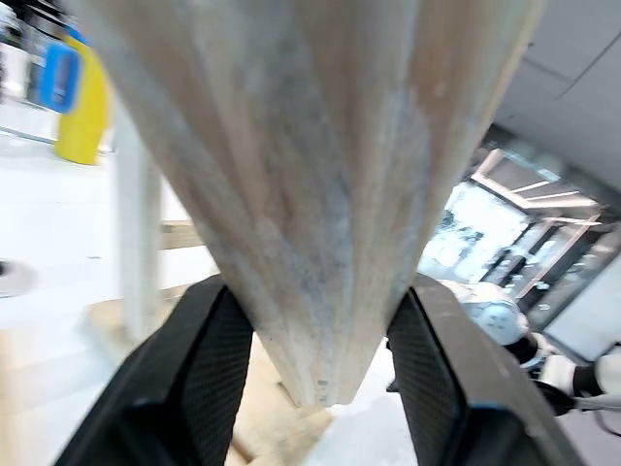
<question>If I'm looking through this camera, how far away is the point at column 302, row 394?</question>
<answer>12.3 centimeters or so.</answer>
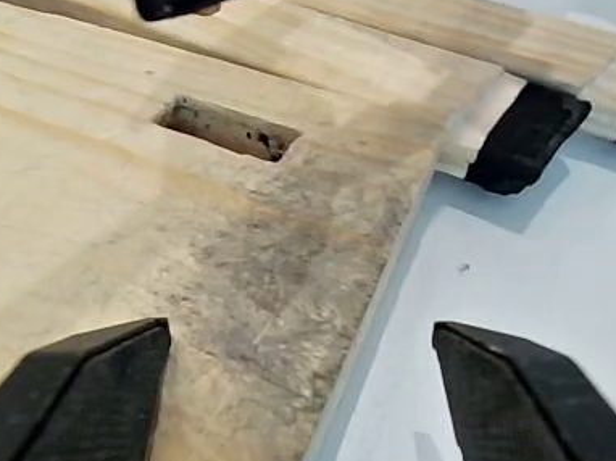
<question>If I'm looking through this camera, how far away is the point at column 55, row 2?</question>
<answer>18.4 centimeters or so.</answer>
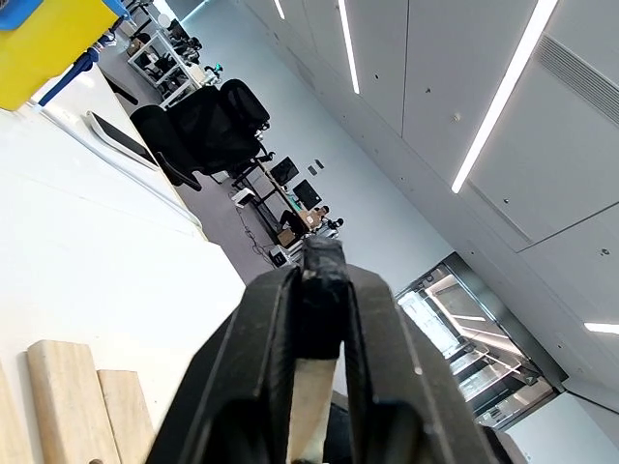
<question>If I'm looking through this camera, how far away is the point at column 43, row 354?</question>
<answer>21.2 centimeters or so.</answer>
